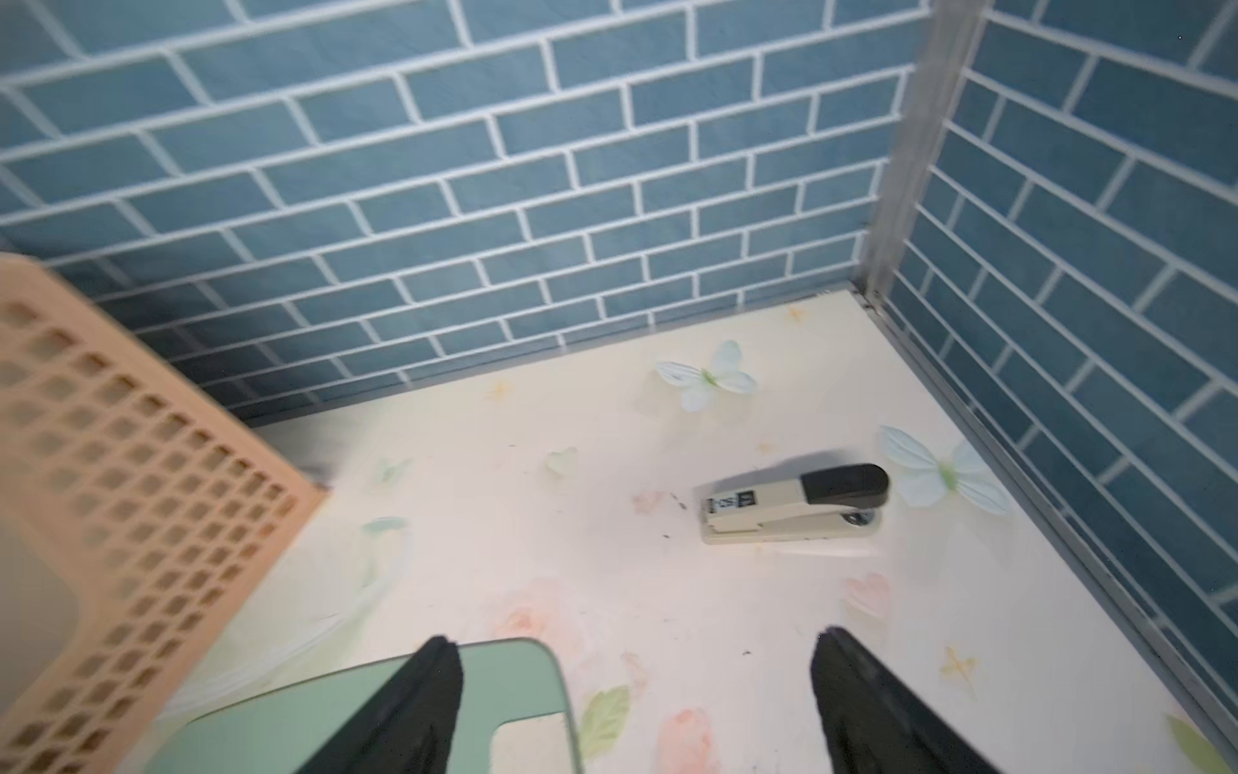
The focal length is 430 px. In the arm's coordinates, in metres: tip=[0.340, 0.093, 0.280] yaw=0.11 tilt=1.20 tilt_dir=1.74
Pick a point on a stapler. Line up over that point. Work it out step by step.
Stapler: pixel (794, 504)
Going straight down, the gripper lands at: (686, 759)
Offset right in the picture ≈ 0.103 m
Offset up in the picture ≈ 0.151 m
Picture right, in the arm's axes = (cos(yaw), sin(yaw)) = (cos(0.11), sin(0.11)) = (0.994, 0.110)
Picture up, in the arm's axes = (-sin(yaw), cos(yaw)) = (-0.110, 0.994)
Move = offset right × picture right + offset up × picture up = 0.103 × (0.994, 0.110) + 0.151 × (-0.110, 0.994) = (0.086, 0.161) m
Goal = tip + move = (0.340, 0.093) + (0.086, 0.161) = (0.426, 0.254) m
Distance to move = √(0.086² + 0.161²) = 0.183 m
Lined up to begin with (within 0.02 m)? 0.183 ≥ 0.02, so no
